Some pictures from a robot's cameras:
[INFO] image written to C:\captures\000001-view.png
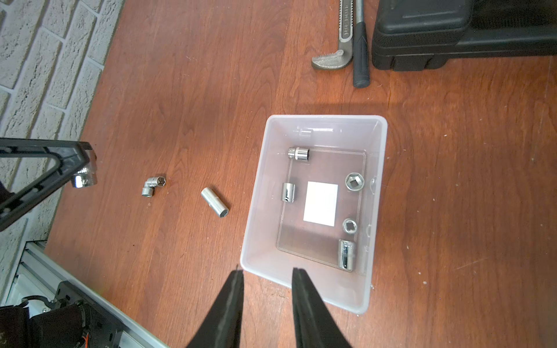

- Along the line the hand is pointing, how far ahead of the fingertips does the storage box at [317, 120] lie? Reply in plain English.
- About 12.6 centimeters.
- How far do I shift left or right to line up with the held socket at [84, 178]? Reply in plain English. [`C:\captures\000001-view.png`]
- Maybe 14.6 centimeters left.
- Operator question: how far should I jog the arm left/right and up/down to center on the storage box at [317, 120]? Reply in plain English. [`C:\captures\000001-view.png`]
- Just 4.4 centimeters right and 4.4 centimeters up.
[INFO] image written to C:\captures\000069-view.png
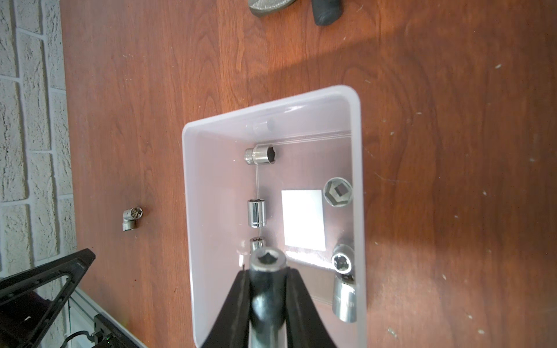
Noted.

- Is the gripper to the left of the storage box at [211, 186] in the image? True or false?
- false
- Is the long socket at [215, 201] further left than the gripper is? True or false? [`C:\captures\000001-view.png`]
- true
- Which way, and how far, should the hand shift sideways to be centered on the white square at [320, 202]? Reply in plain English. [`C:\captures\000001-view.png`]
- Approximately 5.9 centimeters right.
